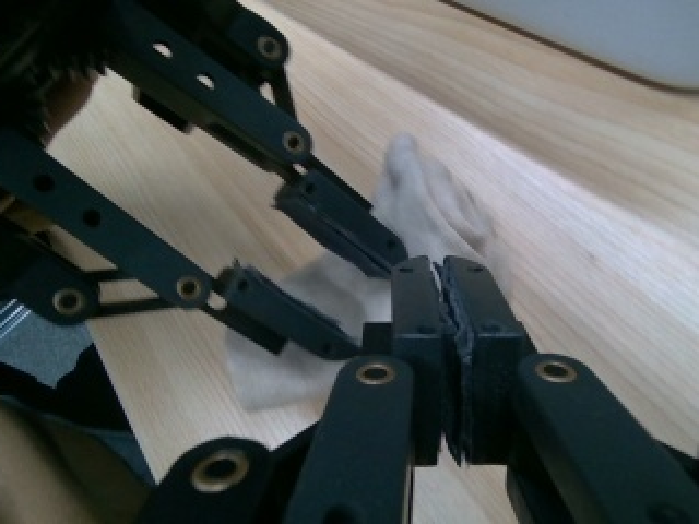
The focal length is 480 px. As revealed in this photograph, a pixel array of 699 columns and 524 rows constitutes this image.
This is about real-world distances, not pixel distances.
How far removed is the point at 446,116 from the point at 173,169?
140mm

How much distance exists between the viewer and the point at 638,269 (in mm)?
137

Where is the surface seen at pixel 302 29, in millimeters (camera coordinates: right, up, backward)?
(-24, 123, -254)

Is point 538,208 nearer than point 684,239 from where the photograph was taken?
No

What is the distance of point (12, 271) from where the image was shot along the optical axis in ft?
0.319

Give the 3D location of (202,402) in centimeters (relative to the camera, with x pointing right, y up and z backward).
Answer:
(-5.4, -5.3, -18.3)

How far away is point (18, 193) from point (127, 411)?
0.413ft

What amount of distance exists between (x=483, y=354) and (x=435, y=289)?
19 millimetres

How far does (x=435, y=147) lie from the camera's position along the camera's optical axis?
7.35 inches

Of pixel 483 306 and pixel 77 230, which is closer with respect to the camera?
pixel 483 306

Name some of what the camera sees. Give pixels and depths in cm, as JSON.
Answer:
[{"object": "cloth", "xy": [424, 201], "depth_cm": 12.9}]

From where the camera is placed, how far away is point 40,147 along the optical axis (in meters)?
0.106

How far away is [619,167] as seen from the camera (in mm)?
152

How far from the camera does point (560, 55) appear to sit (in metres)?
0.180

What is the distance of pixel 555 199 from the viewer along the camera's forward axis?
15.7 cm

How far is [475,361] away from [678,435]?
0.094m

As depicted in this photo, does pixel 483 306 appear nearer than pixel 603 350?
Yes

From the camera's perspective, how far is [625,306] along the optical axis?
0.441 feet
